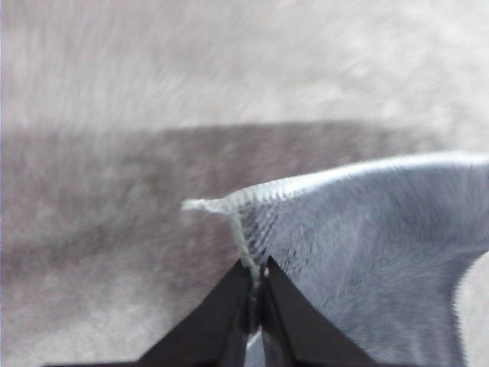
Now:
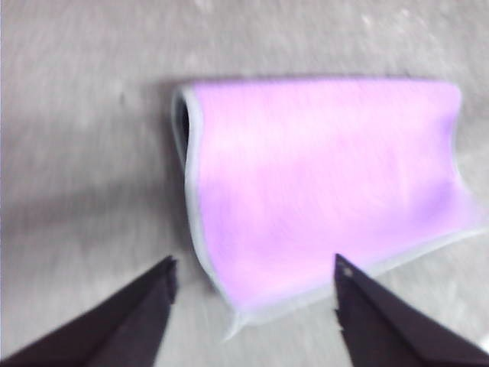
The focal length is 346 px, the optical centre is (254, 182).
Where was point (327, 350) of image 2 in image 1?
out of view
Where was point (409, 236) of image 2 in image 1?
out of view
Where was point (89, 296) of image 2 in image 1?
out of view
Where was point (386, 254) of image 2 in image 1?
out of view
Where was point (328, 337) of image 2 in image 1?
out of view
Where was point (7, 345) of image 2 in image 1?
out of view
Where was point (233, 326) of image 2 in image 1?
out of view
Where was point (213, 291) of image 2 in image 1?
out of view
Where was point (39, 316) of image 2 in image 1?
out of view
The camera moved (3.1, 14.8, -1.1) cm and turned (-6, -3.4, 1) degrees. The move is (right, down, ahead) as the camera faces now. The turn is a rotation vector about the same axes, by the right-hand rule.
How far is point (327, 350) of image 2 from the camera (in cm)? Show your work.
Same point in image 1: out of view, so can't triangulate
Estimated depth ≈ 22.7 cm
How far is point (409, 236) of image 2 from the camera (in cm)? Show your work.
Same point in image 1: out of view, so can't triangulate
Estimated depth ≈ 26.6 cm
